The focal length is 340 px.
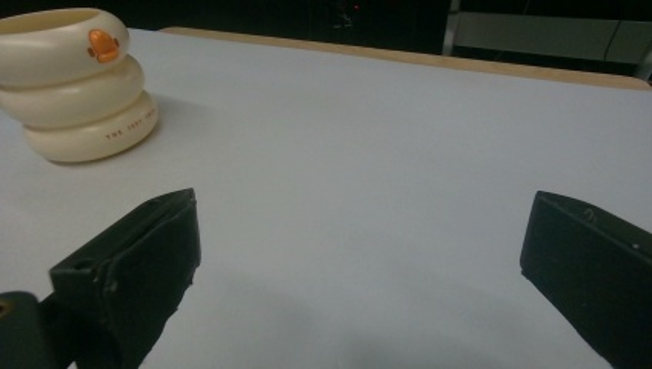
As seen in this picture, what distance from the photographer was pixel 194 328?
16.0cm

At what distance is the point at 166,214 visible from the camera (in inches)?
2.86

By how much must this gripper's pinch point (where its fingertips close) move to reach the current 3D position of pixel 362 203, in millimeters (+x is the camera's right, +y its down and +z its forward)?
(15, 6, 109)

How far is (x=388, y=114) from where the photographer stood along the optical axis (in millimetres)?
313

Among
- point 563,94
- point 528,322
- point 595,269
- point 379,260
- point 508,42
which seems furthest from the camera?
point 508,42

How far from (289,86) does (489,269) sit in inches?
11.08

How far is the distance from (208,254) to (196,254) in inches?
4.65

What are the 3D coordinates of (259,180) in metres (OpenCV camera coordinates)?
(-0.049, -0.003, 0.246)

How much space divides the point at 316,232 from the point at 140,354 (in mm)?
144

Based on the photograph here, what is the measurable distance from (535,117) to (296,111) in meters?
0.219

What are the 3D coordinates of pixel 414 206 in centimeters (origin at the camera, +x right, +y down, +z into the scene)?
(5.7, 1.5, 21.6)

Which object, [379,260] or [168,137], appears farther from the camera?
[168,137]

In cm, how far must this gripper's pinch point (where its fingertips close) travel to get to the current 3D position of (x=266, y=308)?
8.6

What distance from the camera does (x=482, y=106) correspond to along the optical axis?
1.037 feet

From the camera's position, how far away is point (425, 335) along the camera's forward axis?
151mm

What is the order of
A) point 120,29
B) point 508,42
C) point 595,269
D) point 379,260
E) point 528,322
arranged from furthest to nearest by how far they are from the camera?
point 508,42
point 120,29
point 379,260
point 528,322
point 595,269

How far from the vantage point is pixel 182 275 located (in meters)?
0.077

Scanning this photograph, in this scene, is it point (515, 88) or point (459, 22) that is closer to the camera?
point (515, 88)

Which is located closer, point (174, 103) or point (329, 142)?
point (329, 142)

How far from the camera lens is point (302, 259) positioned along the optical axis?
18.9 centimetres

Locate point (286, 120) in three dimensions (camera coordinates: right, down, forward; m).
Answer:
(-0.036, -0.060, 0.314)

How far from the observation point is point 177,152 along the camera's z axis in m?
0.279

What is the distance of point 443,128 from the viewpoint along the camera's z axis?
289mm

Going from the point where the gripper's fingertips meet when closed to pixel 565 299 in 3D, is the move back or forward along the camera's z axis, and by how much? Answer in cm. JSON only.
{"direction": "back", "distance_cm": 3.6}

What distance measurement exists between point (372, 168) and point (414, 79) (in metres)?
0.174

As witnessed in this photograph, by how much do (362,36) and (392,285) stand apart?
1.961 meters

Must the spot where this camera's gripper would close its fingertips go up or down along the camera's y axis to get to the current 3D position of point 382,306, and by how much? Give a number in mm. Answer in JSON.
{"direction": "down", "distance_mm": 53}
